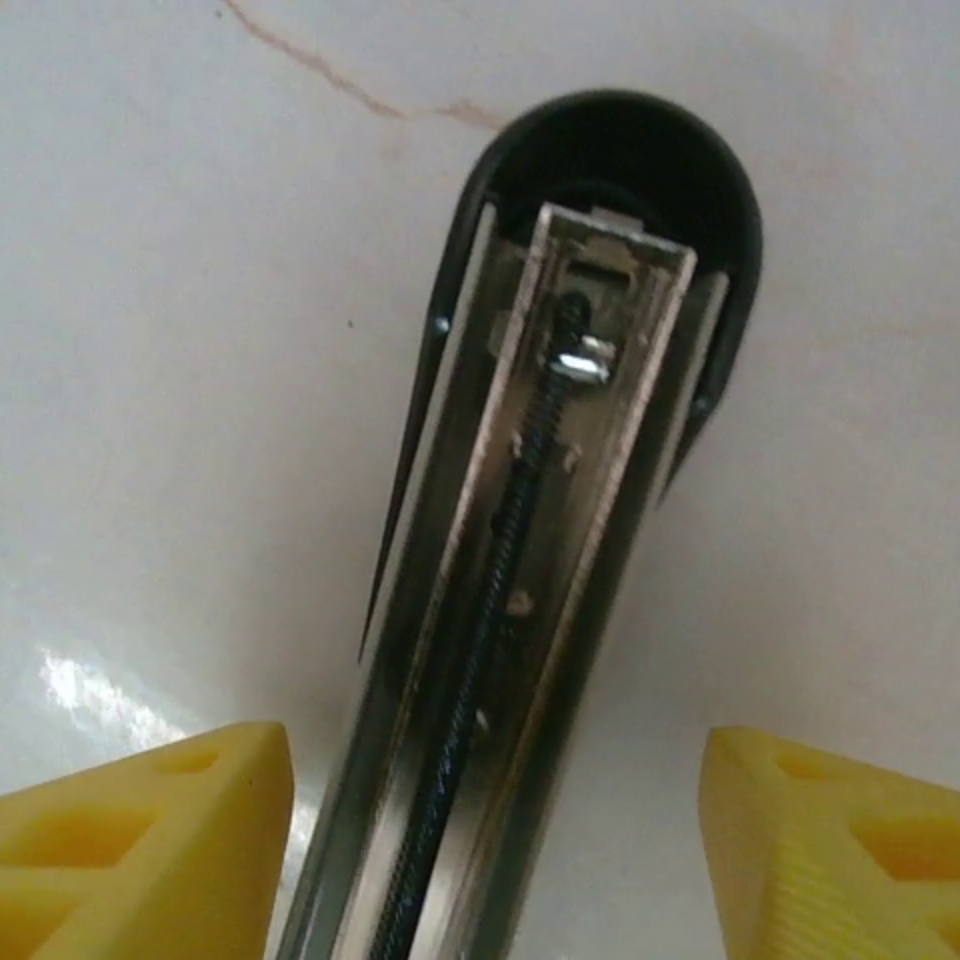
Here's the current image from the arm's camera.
Is the stapler at x=551, y=503 inside 20 mm of the manipulator's finger tips? Reply YES or NO.
NO
